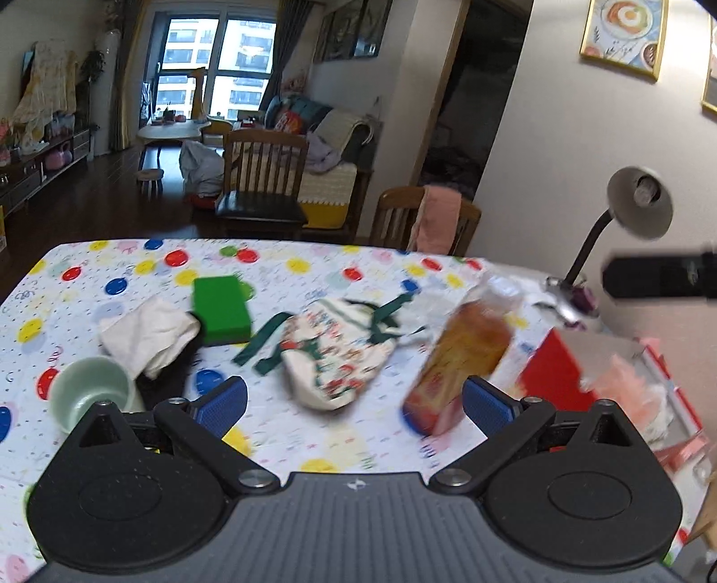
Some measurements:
(1) Is the black cloth at pixel (x=167, y=372) at less than 200 mm from the camera? Answer yes or no.
Solution: no
(2) From this vantage point, how far off is the desk lamp at pixel (x=628, y=211)?
Solution: roughly 439 mm
(3) Compared with the point at (x=308, y=376), is the tea bottle at pixel (x=462, y=354) farther from the camera? Answer yes or no.
Solution: no
(4) Camera distance of the red box at pixel (x=601, y=381)?
Solution: roughly 335 mm
(5) Find the distance between the green sponge block at pixel (x=221, y=310) and the camera.
Solution: roughly 387 mm
(6) What's the z-distance of the white cloth at pixel (x=149, y=334) from the camera?
Solution: roughly 294 mm
(7) Where along the depth axis is the floral cloth pouch at pixel (x=338, y=354), counting from the camera?
Solution: roughly 400 mm
(8) Please report the distance between the lens and the point at (x=144, y=357).
Solution: roughly 282 mm
